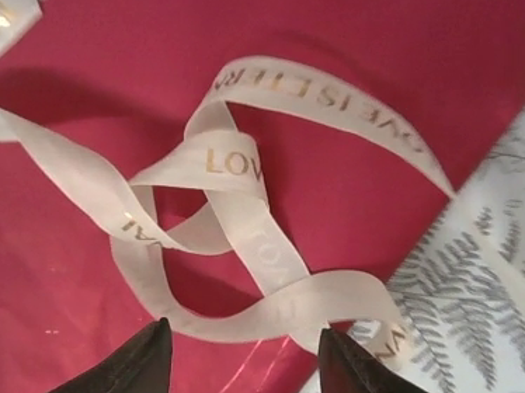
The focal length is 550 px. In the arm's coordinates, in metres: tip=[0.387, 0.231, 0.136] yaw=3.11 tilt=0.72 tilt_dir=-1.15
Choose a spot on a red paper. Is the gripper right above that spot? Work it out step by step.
Red paper: pixel (451, 35)
Spot straight below the gripper: (323, 266)
Error right in the image ≈ 0.044 m
Error up in the image ≈ 0.086 m
Image right, in the arm's axes = (cos(yaw), sin(yaw)) = (cos(3.11), sin(3.11)) = (-1.000, 0.032)
Image up, in the arm's axes = (-sin(yaw), cos(yaw)) = (-0.032, -1.000)
Move = error right × image right + error up × image up = 0.044 × (-1.000, 0.032) + 0.086 × (-0.032, -1.000) = (-0.047, -0.085) m
Target = tip + move = (0.387, 0.231) + (-0.047, -0.085) = (0.340, 0.146) m
Distance to move = √((-0.047)² + (-0.085)²) = 0.097 m
Lined up (within 0.02 m)? 0.097 ≥ 0.02, so no
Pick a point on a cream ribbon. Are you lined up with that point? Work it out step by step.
Cream ribbon: pixel (216, 162)
Spot straight below the gripper: (323, 266)
Error right in the image ≈ -0.038 m
Error up in the image ≈ 0.044 m
Image right, in the arm's axes = (cos(yaw), sin(yaw)) = (cos(3.11), sin(3.11)) = (-1.000, 0.032)
Image up, in the arm's axes = (-sin(yaw), cos(yaw)) = (-0.032, -1.000)
Move = error right × image right + error up × image up = -0.038 × (-1.000, 0.032) + 0.044 × (-0.032, -1.000) = (0.037, -0.045) m
Target = tip + move = (0.387, 0.231) + (0.037, -0.045) = (0.424, 0.186) m
Distance to move = √(0.037² + (-0.045)²) = 0.058 m
Lined up (within 0.02 m)? 0.058 ≥ 0.02, so no
